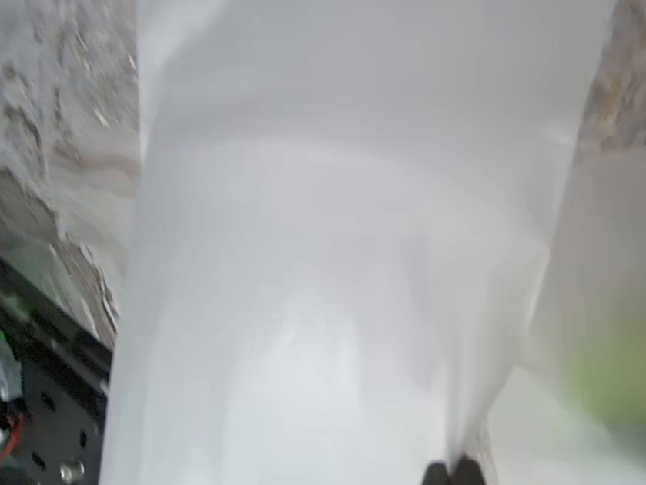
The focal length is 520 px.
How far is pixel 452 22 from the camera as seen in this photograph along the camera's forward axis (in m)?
0.174

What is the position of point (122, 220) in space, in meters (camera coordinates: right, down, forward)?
(-0.099, -0.013, 0.307)

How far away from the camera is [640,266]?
0.485 ft

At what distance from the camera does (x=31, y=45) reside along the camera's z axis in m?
0.334

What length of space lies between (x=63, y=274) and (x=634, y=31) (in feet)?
1.070

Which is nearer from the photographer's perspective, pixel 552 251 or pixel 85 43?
pixel 552 251

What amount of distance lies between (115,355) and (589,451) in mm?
255

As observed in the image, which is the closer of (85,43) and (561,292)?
(561,292)

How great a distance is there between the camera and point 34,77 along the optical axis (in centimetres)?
33.8

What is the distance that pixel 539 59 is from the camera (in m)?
0.158

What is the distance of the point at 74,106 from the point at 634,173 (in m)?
0.289

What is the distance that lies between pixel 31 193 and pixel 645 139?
0.340m

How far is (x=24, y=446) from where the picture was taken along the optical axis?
37.5 centimetres

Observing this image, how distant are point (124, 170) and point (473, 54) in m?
0.198

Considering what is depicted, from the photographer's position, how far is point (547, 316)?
0.170m

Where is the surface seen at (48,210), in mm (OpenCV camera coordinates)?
(-150, -19, 348)

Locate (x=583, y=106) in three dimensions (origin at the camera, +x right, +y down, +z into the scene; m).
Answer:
(0.084, -0.041, 0.151)

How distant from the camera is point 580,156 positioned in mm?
154

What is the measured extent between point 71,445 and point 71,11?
8.72 inches

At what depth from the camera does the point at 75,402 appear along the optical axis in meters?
0.338
